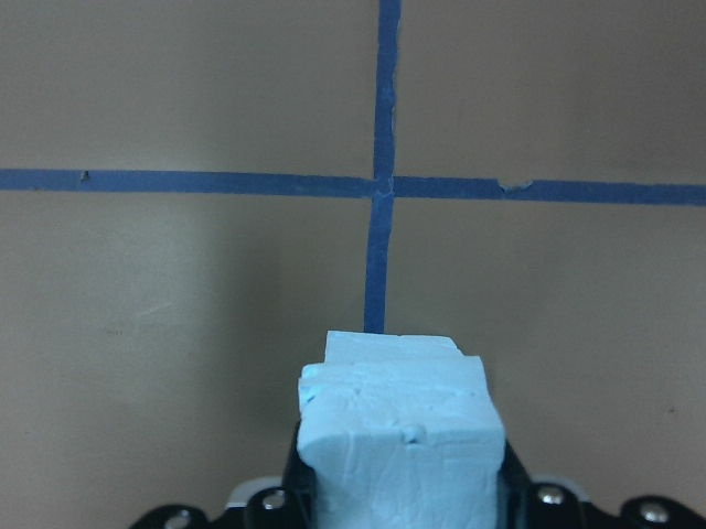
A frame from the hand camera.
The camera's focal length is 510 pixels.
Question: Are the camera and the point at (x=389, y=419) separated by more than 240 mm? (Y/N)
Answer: N

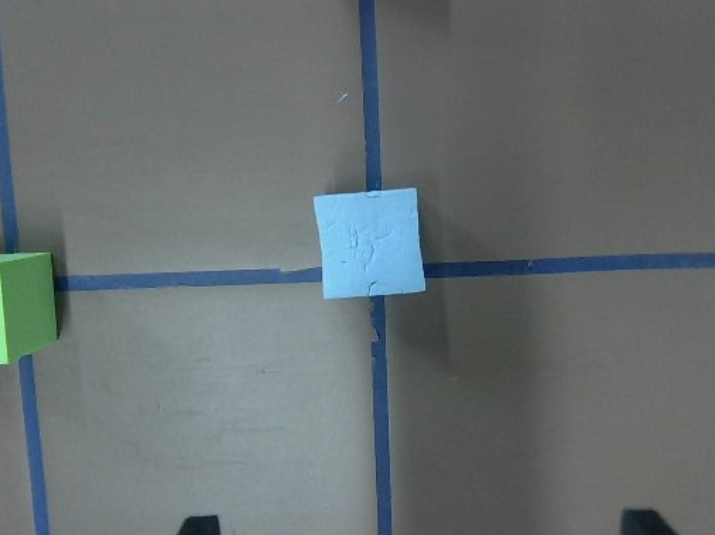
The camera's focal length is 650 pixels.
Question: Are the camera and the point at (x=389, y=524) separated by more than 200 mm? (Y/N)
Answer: Y

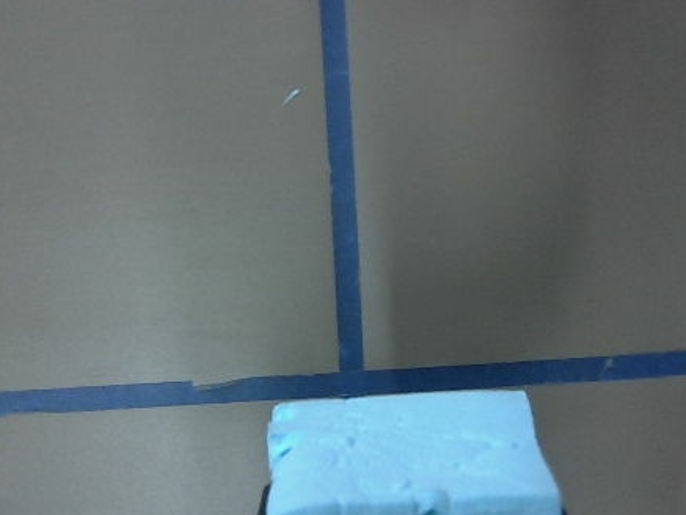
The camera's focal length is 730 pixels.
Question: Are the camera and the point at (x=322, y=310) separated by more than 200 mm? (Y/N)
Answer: Y

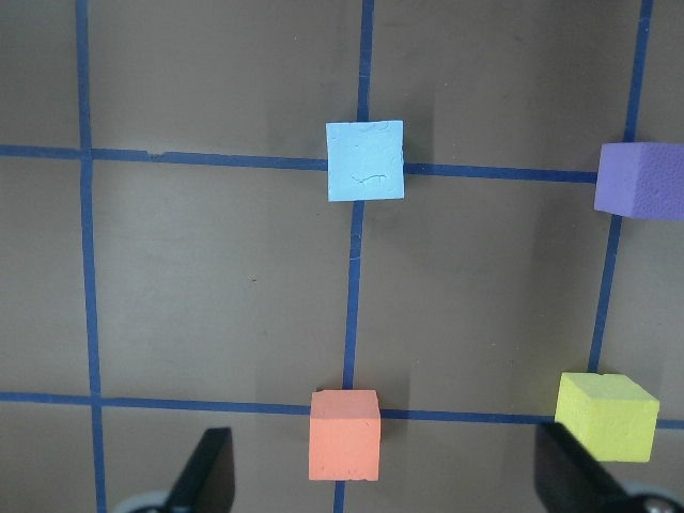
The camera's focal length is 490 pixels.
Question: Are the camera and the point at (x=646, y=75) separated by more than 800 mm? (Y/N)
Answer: N

